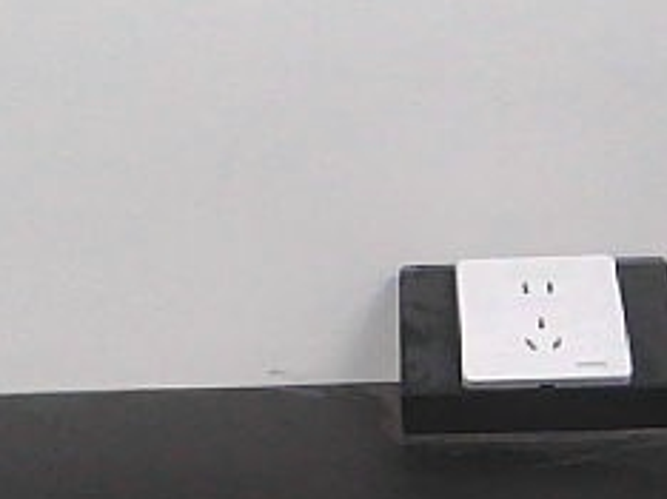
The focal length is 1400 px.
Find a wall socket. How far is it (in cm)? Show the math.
Position in the image: (540, 315)
Opposite edges: (461, 324), (623, 318)
Apparent span = √((623 − 461)² + (324 − 318)²) = 162 px
Actual span ≈ 8.3 cm
Depth = focal length × actual span ÷ apparent span = 1400 × 8.3 ÷ 162 = 71.7 cm
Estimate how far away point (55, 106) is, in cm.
76.2
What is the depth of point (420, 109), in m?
0.757
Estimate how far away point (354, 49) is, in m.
0.747
